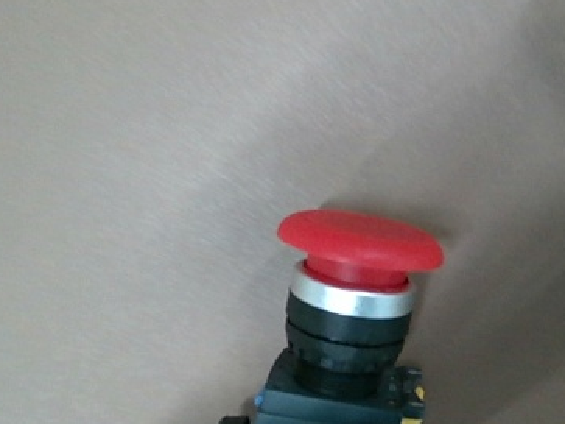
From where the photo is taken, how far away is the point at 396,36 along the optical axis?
0.158m

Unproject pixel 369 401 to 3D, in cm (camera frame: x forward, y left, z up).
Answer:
(13.4, -2.0, -4.3)

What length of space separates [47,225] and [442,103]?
0.377 ft

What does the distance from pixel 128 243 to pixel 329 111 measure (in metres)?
0.067

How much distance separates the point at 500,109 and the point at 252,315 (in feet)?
0.288

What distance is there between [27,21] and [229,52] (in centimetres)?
5.7

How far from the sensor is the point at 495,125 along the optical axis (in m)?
0.155

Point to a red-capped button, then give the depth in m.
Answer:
[360, 240], 0.127 m

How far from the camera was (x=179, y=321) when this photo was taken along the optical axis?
17.4 centimetres

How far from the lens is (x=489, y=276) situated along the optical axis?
0.519 feet

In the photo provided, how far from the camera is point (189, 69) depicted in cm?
16.9

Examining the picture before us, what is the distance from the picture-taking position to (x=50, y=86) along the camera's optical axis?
176 millimetres

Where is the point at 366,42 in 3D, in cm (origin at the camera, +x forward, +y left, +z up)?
(16.0, -2.3, 4.5)

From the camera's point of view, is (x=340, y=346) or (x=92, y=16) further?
(x=92, y=16)

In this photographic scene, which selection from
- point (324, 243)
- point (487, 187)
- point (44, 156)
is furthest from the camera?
point (44, 156)

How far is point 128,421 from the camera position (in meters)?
0.179

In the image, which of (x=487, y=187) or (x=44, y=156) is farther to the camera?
(x=44, y=156)

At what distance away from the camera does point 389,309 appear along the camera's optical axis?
0.425ft
